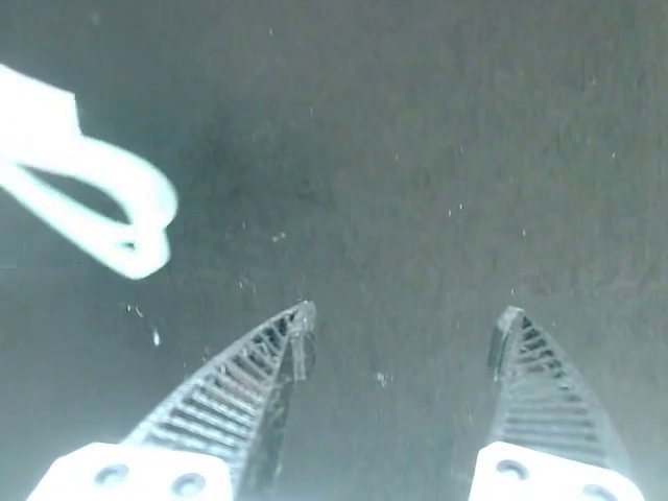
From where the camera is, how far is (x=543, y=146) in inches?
9.80

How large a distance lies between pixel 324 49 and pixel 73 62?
0.152 metres

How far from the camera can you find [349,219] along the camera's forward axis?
258 mm

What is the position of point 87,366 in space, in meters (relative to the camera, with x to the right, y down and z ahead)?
(-0.151, 0.068, 0.276)

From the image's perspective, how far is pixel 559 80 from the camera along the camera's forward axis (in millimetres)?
250

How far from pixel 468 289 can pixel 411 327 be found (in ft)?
0.118

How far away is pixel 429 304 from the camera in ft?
0.824

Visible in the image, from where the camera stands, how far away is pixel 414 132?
25.7cm

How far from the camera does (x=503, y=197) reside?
249mm

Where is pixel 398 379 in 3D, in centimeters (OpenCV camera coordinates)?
(2.8, 6.9, 25.2)

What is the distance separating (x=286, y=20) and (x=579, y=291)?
0.218 metres

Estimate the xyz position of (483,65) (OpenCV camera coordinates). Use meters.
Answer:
(0.074, -0.100, 0.254)

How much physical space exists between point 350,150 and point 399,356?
116mm

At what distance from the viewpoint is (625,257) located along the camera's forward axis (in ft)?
0.790

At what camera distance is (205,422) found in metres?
0.091

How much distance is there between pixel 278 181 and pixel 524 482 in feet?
0.714

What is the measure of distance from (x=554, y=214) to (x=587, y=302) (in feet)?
0.157

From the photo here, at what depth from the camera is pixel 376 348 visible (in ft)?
0.834
